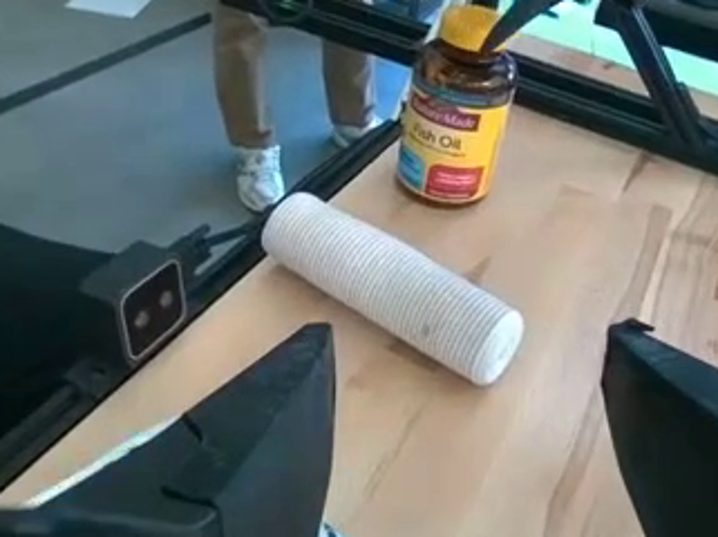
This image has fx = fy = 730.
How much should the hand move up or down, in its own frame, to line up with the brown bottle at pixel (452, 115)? Down 0.047 meters.
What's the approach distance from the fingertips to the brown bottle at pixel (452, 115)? Approximately 0.395 meters.
